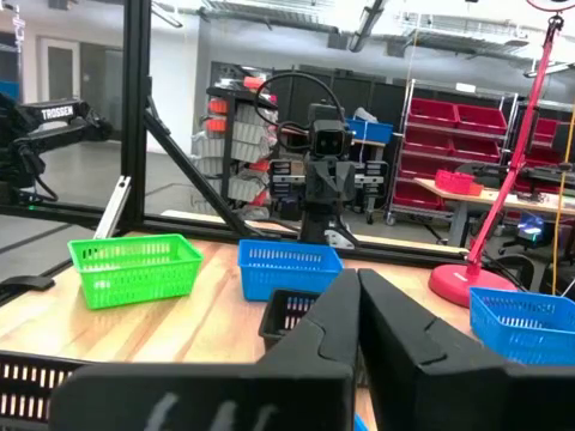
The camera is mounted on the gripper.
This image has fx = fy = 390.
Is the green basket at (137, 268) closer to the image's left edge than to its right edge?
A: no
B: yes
B
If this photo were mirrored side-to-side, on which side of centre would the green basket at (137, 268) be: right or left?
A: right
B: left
A
